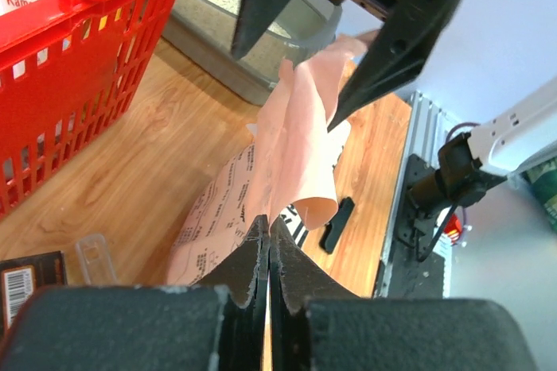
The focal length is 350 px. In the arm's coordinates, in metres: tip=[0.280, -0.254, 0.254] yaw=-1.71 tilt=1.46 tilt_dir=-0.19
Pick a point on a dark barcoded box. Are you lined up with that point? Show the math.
Dark barcoded box: at (25, 273)
Going straight down, the gripper lands at: (169, 320)
Error right in the picture ≈ -0.125 m
Error up in the picture ≈ 0.018 m
Picture right, in the arm's axes = (cos(yaw), sin(yaw)) = (cos(-1.71), sin(-1.71)) = (-0.139, -0.990)
Picture up, in the arm's axes = (-sin(yaw), cos(yaw)) = (0.990, -0.139)
Move = error right × picture right + error up × picture up = -0.125 × (-0.139, -0.990) + 0.018 × (0.990, -0.139) = (0.035, 0.121) m
New position = tip + move = (0.280, -0.254) + (0.035, 0.121) = (0.315, -0.133) m
Length of the move = √(0.035² + 0.121²) = 0.126 m
Lined up (within 0.02 m)? 0.126 ≥ 0.02, so no
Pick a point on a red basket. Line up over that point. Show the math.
Red basket: at (4, 140)
Going straight down, the gripper lands at: (169, 320)
Error right in the picture ≈ -0.142 m
Error up in the picture ≈ 0.074 m
Picture right, in the arm's axes = (cos(yaw), sin(yaw)) = (cos(-1.71), sin(-1.71)) = (-0.139, -0.990)
Picture up, in the arm's axes = (-sin(yaw), cos(yaw)) = (0.990, -0.139)
Move = error right × picture right + error up × picture up = -0.142 × (-0.139, -0.990) + 0.074 × (0.990, -0.139) = (0.093, 0.130) m
New position = tip + move = (0.280, -0.254) + (0.093, 0.130) = (0.373, -0.124) m
Length of the move = √(0.093² + 0.130²) = 0.160 m
Lined up to begin with (within 0.02 m)? 0.160 ≥ 0.02, so no
